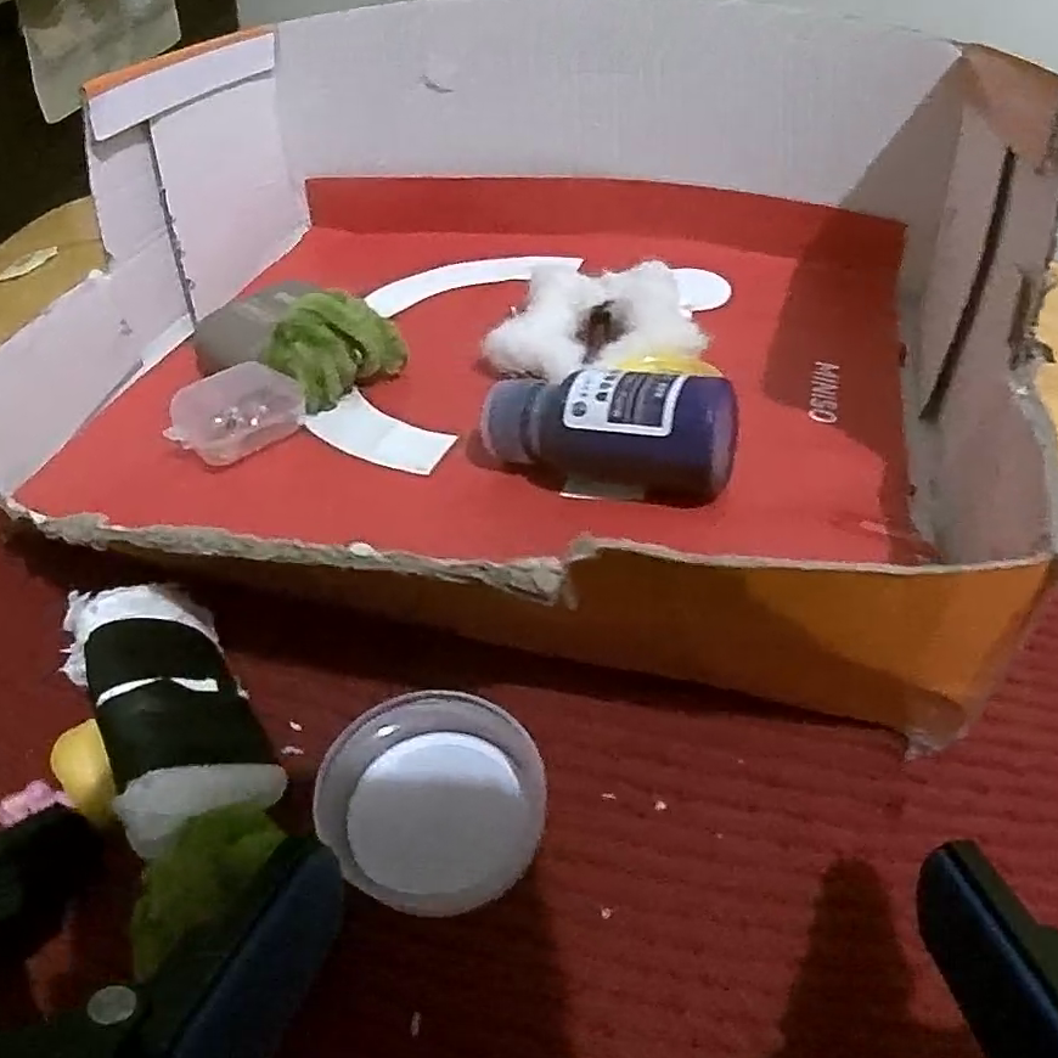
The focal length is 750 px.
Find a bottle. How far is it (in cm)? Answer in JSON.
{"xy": [628, 425], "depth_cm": 16.1}
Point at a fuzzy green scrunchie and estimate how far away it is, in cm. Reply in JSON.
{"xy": [330, 342], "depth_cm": 19.1}
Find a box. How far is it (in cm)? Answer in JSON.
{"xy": [877, 178], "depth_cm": 22.7}
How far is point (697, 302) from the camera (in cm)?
24.1
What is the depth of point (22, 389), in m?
0.171
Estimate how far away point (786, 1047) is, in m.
0.111
